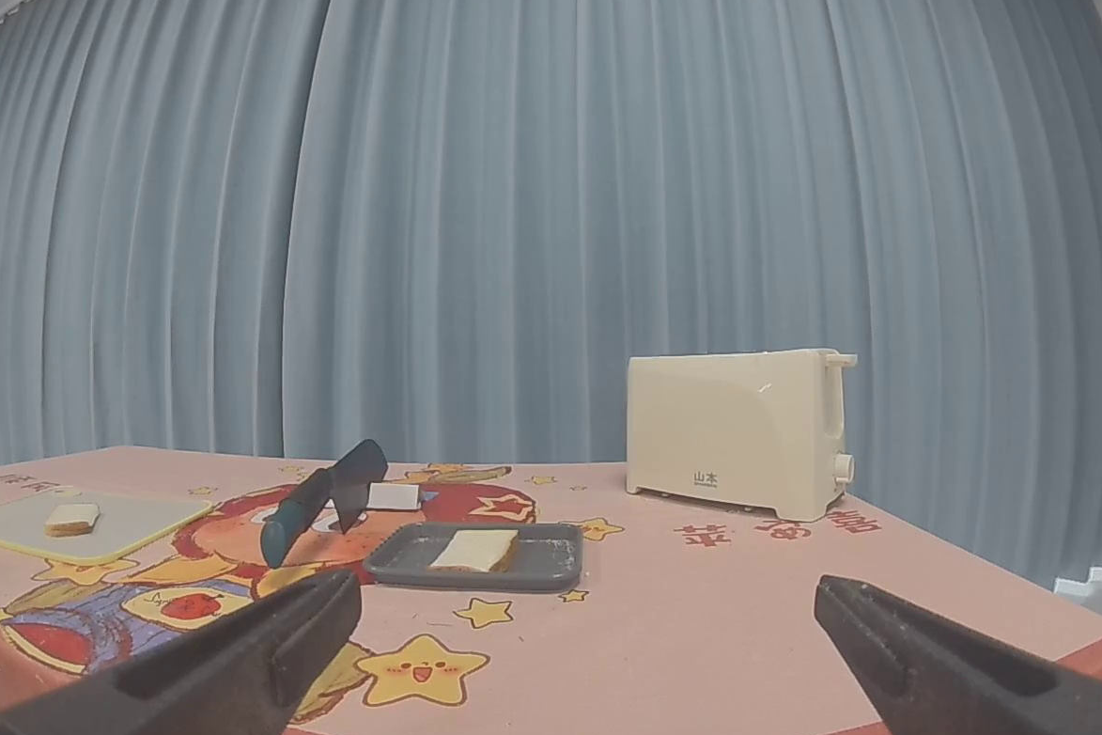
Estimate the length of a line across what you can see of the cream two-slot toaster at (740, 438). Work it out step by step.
Real span ≈ 14.8 cm
Opposite edges: (739, 504), (742, 353)
Span in the image = √((742 - 739)² + (504 - 353)²) = 151 px
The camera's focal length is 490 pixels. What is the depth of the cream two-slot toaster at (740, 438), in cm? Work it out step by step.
Depth = focal length × real span / span in the image = 490 × 14.8 / 151 = 48.0 cm
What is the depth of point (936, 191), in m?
1.249
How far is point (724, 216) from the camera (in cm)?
125.2
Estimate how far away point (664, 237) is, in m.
1.223
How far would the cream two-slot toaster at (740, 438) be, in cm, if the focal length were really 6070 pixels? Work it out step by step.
Depth = focal length × real span / span in the image = 6070 × 14.8 / 151 = 594.9 cm
